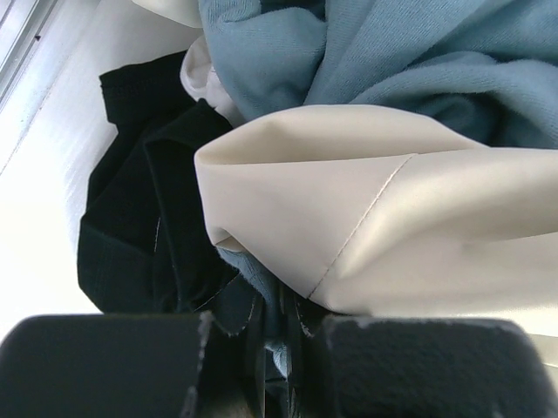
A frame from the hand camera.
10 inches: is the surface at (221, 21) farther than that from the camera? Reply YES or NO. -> NO
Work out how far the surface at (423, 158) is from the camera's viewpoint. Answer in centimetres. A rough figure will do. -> Approximately 9 centimetres.
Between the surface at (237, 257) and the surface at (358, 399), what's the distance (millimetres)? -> 75 millimetres
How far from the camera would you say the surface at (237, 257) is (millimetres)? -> 103 millimetres, roughly.
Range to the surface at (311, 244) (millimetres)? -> It's 87 millimetres away.
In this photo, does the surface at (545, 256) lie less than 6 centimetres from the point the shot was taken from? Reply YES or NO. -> NO
